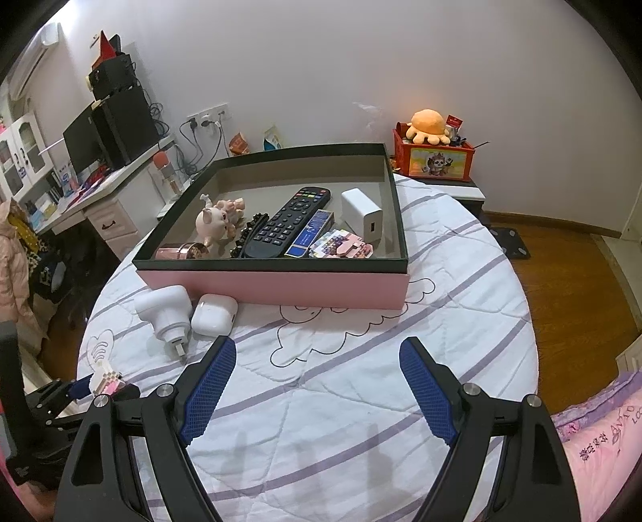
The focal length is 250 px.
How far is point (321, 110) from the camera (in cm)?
94.6
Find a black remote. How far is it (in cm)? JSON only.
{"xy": [271, 241], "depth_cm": 25.6}
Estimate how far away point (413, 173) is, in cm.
91.9
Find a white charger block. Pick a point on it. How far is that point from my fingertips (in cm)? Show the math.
Where the fingertips would meet: pixel (318, 343), depth ≈ 12.9 cm
White charger block: pixel (360, 211), depth ≈ 23.5 cm
Forward = object depth − fingertip depth = 23.5 − 12.9 = 10.6 cm
Right of the fingertips ≈ 4.2 cm
Down from the fingertips ≈ -10.0 cm
Distance = √(forward² + right² + down²) = √(10.6² + 4.2² + (-10.0)²) = 15.2 cm
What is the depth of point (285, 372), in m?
0.185
